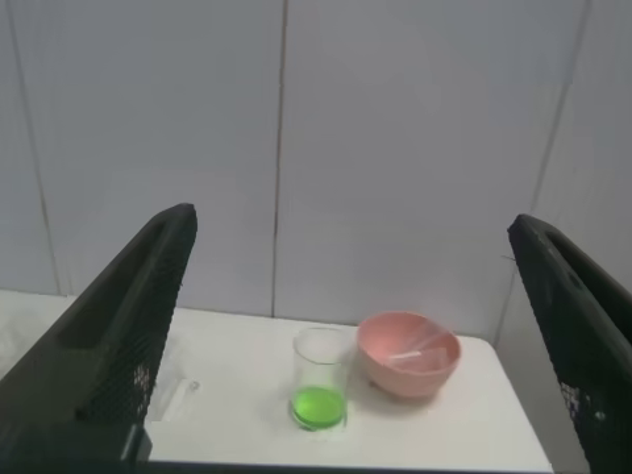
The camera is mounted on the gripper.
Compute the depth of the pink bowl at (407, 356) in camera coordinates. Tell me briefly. The pink bowl at (407, 356) is at a depth of 0.660m.
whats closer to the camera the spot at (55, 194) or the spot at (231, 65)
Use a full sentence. Checking the spot at (55, 194) against the spot at (231, 65), the one with less depth is the spot at (231, 65).
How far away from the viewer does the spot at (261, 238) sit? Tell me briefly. The spot at (261, 238) appears at a camera distance of 0.716m.
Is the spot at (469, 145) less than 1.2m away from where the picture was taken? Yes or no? yes
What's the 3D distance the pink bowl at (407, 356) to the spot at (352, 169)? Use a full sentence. The spot at (352, 169) lies at a distance from the pink bowl at (407, 356) of about 0.301m.
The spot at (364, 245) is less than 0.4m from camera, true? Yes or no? no
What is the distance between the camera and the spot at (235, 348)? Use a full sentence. In camera coordinates, the spot at (235, 348) has a depth of 0.683m.
